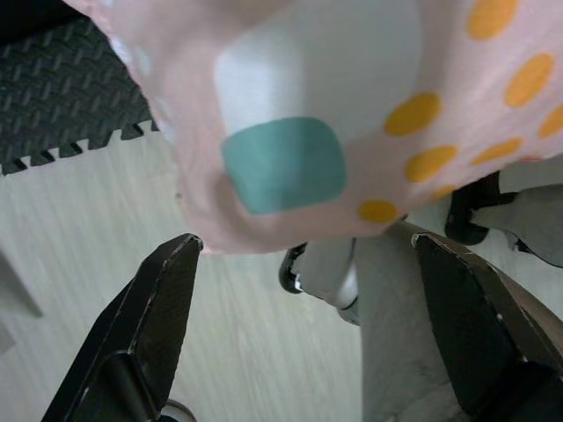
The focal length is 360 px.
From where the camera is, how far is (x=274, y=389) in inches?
28.96

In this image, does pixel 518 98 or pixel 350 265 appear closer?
pixel 518 98

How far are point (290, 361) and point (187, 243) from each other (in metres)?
0.684

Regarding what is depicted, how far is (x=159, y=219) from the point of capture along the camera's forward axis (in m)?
0.655

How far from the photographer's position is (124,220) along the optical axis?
660 millimetres

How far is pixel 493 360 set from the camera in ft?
0.236

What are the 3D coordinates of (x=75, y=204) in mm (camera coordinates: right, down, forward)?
(-388, -11, 662)

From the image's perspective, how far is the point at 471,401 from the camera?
0.078 m

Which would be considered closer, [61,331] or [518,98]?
[518,98]

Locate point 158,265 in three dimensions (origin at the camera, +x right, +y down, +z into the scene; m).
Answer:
(-0.030, 0.013, 0.085)

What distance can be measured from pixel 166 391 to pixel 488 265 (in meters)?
0.080

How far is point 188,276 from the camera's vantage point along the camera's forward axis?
0.101 m

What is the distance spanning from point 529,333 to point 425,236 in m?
0.043

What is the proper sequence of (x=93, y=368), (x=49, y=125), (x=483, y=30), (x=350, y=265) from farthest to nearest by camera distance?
(x=49, y=125)
(x=350, y=265)
(x=483, y=30)
(x=93, y=368)

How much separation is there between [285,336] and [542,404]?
673 mm

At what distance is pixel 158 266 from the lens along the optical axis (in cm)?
8.5

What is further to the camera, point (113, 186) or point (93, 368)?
point (113, 186)

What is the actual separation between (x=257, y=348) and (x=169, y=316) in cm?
67.6

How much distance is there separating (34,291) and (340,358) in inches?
24.99

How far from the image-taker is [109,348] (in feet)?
0.220

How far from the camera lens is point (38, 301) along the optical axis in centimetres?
73.2

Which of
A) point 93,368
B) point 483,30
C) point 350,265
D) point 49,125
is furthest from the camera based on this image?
point 49,125

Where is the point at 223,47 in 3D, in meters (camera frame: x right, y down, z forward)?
(-0.018, -0.047, 0.103)
